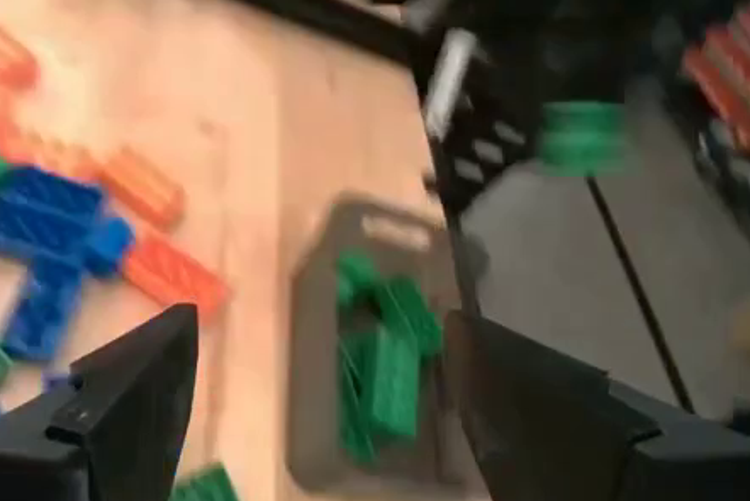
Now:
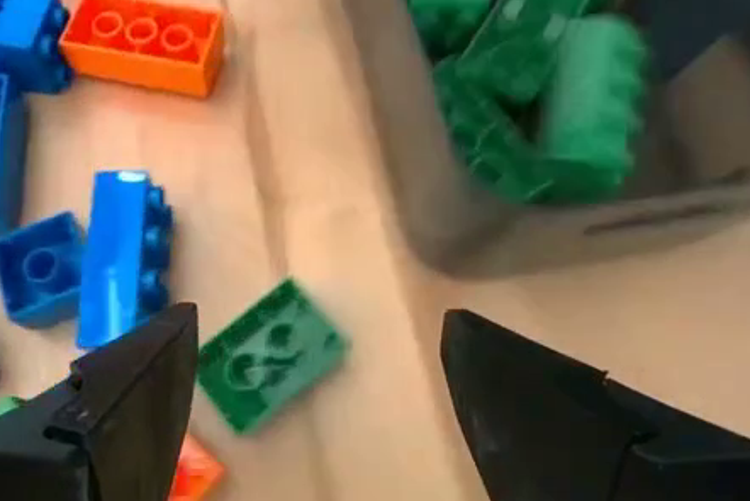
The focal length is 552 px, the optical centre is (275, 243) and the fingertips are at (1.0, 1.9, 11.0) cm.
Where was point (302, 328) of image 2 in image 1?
[218, 500]
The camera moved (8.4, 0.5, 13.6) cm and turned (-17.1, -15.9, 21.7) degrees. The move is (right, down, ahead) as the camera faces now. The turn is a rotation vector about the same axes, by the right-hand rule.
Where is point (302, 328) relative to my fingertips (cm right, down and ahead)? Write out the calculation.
Match in image 1: (218, 500)
Lens distortion: small
Corrected for the turn = (218, 500) rotated by (17.1, 15.9, -21.7) degrees = (432, 301)
Parallax in x = 432 − 302 = 130 px
Pixels from centre = 432 − 275 = 157 px
Depth = (focal length × move right − pixels from centre × move ahead) / parallax = (552 × 8.4 − 157 × 13.6) / 130 = (4636.8 − 2135.2) / 130 = 2501.6 / 130 = 19.2 cm
Right of the camera = (x − centre x) × depth / focal length = (302 − 275) × 19.2 / 552 = 0.9 cm
Down from the camera = (y − centre y) × depth / focal length = (328 − 243) × 19.2 / 552 = 3.0 cm
From the fingertips = (right, down, depth) − fingertips = (0.9, 3.0, 19.2) − (1.0, 1.9, 11.0) = (-0.1, 1.1, 8.2) cm
Would the fingertips close on that exact spot? no
